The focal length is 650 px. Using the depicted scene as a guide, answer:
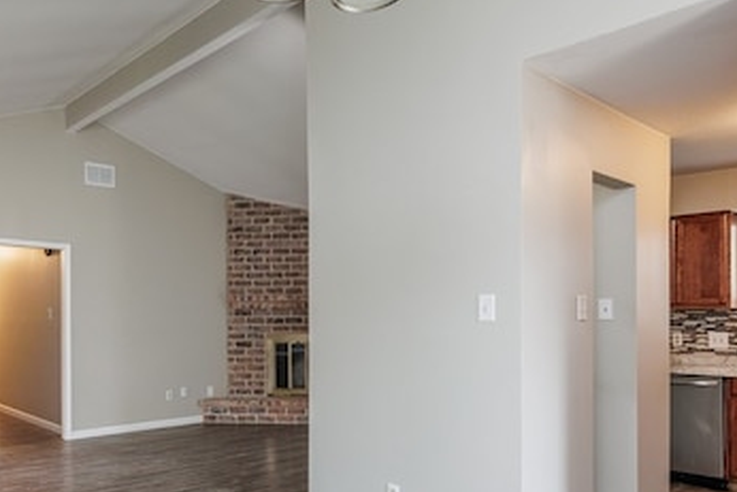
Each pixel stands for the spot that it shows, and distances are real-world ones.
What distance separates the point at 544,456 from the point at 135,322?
199 inches

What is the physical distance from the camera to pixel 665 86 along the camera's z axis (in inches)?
127

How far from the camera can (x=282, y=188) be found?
732cm

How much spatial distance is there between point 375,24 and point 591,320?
176 centimetres

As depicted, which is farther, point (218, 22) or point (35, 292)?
point (35, 292)

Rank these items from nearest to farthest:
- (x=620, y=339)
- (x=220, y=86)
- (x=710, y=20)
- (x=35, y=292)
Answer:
1. (x=710, y=20)
2. (x=620, y=339)
3. (x=220, y=86)
4. (x=35, y=292)

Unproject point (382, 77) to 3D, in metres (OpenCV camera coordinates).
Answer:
(0.04, -0.79, 3.33)

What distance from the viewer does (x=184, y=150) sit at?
22.7 ft

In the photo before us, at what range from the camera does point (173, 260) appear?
7111 millimetres

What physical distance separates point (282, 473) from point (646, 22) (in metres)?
3.78

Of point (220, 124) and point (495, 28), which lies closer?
point (495, 28)

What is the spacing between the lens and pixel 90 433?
6.12 meters

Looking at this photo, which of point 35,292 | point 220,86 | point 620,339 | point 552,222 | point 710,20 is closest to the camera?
point 710,20

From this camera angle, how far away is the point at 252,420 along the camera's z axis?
23.3 ft

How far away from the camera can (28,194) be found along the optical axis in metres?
5.94

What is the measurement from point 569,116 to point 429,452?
1642 mm

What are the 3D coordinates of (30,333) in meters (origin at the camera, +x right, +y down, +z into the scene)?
(-3.92, 1.00, 7.02)

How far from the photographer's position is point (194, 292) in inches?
287

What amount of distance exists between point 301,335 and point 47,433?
3.03 metres

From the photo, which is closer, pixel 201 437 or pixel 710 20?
pixel 710 20

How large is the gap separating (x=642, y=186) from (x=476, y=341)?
1475 millimetres

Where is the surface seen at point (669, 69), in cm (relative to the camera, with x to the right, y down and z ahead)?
(120, -70, 301)

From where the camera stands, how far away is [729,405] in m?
4.82
